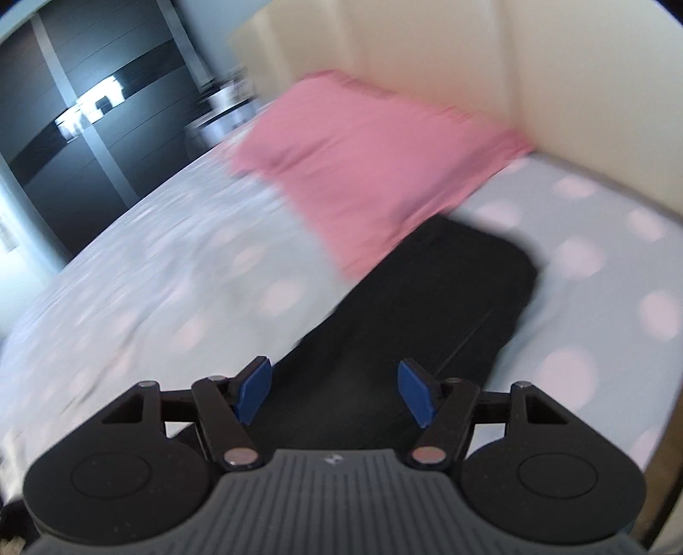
the trousers seen at x=430, y=306 distance to camera (cm) = 35.8
point-to-point distance the trousers seen at x=430, y=306–the cream headboard seen at x=556, y=78 (cm) = 49.3
the surface at x=354, y=199 depth value (cm) = 54.1
straight-line distance the pink pillow seen at x=375, y=158 to the surface at x=390, y=310 (cm) = 30.3
estimated depth of the pink pillow seen at x=375, y=158 (cm) = 53.6
camera depth of the cream headboard seen at x=556, y=78 (cm) = 37.9
depth of the surface at x=162, y=328 (cm) = 53.4
